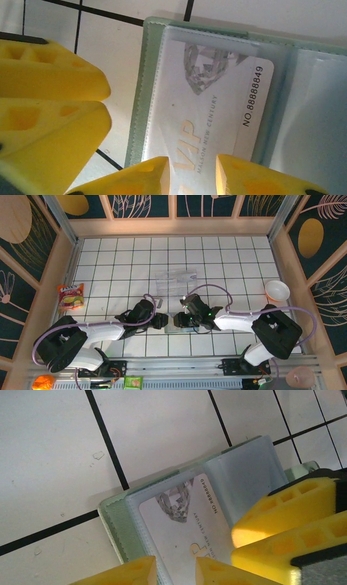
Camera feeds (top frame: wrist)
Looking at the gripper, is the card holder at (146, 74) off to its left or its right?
Left.
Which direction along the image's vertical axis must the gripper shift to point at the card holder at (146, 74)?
Up.
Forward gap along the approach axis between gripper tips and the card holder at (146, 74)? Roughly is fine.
Roughly 5 cm.
